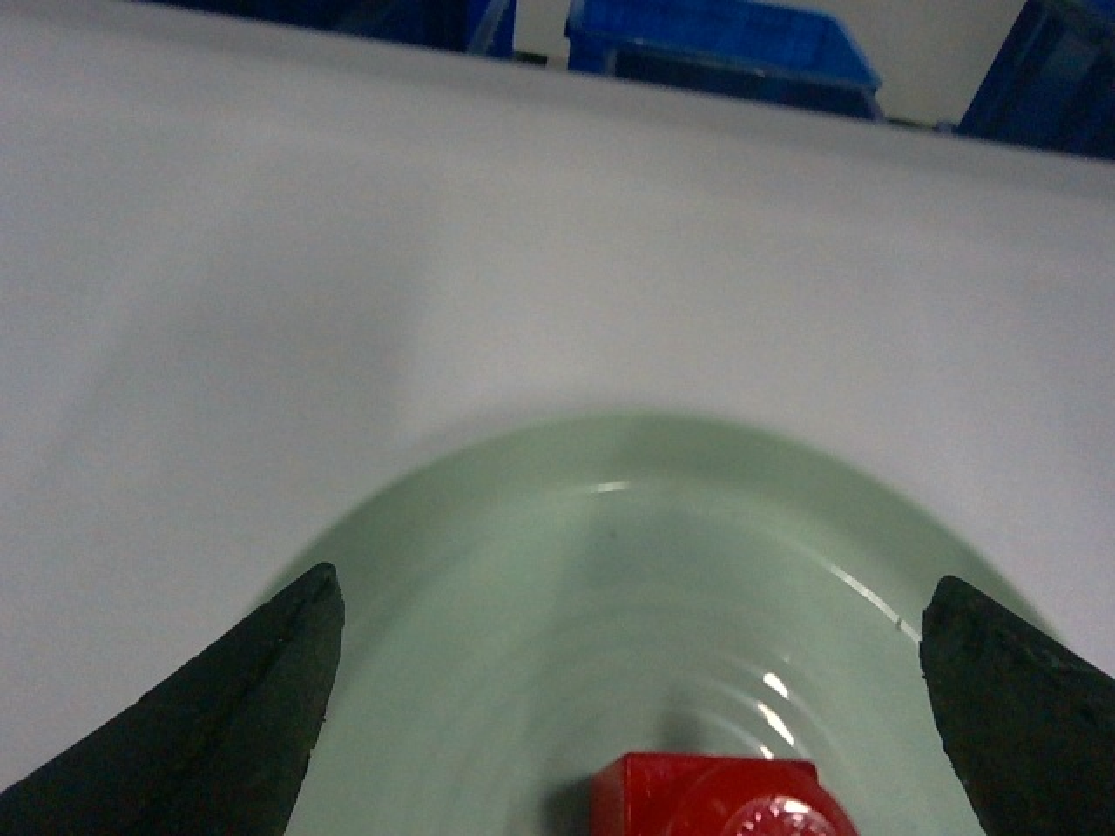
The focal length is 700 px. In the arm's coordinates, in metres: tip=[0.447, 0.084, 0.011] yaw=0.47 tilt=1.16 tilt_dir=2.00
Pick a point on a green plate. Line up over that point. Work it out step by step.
Green plate: pixel (579, 593)
Going straight down, the gripper lands at: (586, 687)
Gap right in the picture ≈ -0.002 m
Gap up in the picture ≈ 0.020 m
Picture right, in the arm's axes = (cos(yaw), sin(yaw)) = (cos(0.47), sin(0.47)) = (0.892, 0.453)
Picture up, in the arm's axes = (-sin(yaw), cos(yaw)) = (-0.453, 0.892)
Move = gap right * picture right + gap up * picture up = -0.002 * (0.892, 0.453) + 0.020 * (-0.453, 0.892) = (-0.011, 0.017) m
Target = tip + move = (0.447, 0.084) + (-0.011, 0.017) = (0.436, 0.101) m
Distance to move = sqrt((-0.011)^2 + 0.017^2) = 0.02025 m
Already lined up (within 0.02 m)? 0.02025 >= 0.02, so no
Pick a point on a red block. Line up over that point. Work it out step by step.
Red block: pixel (652, 793)
Going straight down, the gripper lands at: (586, 687)
Gap right in the picture ≈ 0.009 m
Gap up in the picture ≈ -0.022 m
Picture right, in the arm's axes = (cos(yaw), sin(yaw)) = (cos(0.47), sin(0.47)) = (0.892, 0.453)
Picture up, in the arm's axes = (-sin(yaw), cos(yaw)) = (-0.453, 0.892)
Move = gap right * picture right + gap up * picture up = 0.009 * (0.892, 0.453) + (-0.022) * (-0.453, 0.892) = (0.018, -0.016) m
Target = tip + move = (0.447, 0.084) + (0.018, -0.016) = (0.465, 0.068) m
Distance to move = sqrt(0.018^2 + (-0.016)^2) = 0.024 m
Already lined up (within 0.02 m)? 0.024 >= 0.02, so no
